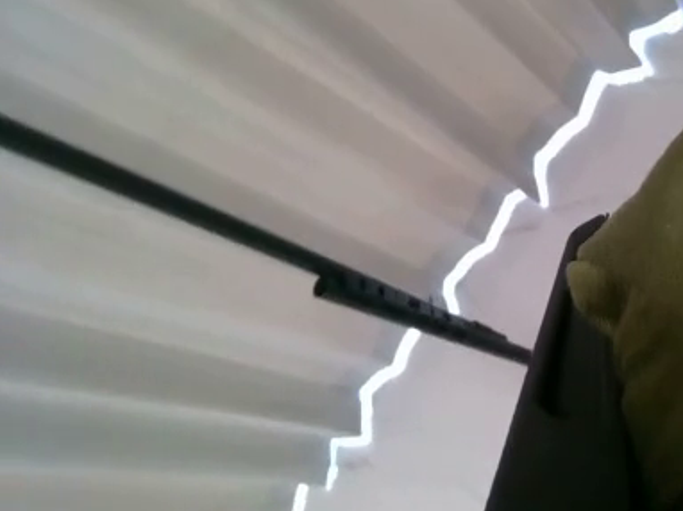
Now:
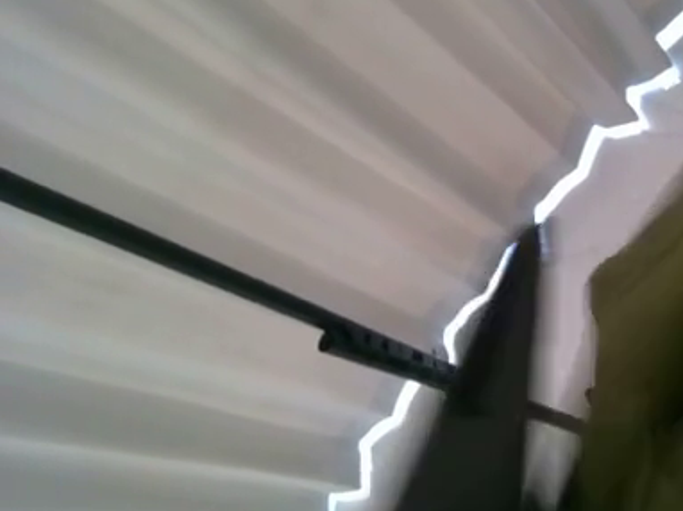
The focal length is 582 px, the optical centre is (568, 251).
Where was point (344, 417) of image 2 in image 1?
[343, 365]
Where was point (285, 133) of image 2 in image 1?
[276, 75]
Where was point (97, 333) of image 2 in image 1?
[92, 279]
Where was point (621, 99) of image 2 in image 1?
[624, 43]
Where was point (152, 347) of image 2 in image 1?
[149, 294]
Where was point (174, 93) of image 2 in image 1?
[158, 31]
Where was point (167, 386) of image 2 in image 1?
[166, 333]
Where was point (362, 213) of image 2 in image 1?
[357, 160]
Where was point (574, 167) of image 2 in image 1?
[575, 114]
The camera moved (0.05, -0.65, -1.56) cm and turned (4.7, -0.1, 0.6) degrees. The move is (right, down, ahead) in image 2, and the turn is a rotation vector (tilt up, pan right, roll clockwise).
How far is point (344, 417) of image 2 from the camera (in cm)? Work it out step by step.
Match in image 1: (343, 365)
Lens distortion: small
Corrected for the turn = (343, 365) rotated by (-4.7, 0.1, -0.6) degrees = (341, 418)
Parallax in x = 341 - 344 = -3 px, too small to triangulate
Depth by eye: about 150.1 cm
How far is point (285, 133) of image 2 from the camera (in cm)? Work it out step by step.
Match in image 1: (276, 75)
Lens distortion: small
Corrected for the turn = (276, 75) rotated by (-4.7, 0.1, -0.6) degrees = (282, 129)
Parallax in y = 129 - 133 = -4 px, too small to triangulate
Depth by eye: about 111.7 cm
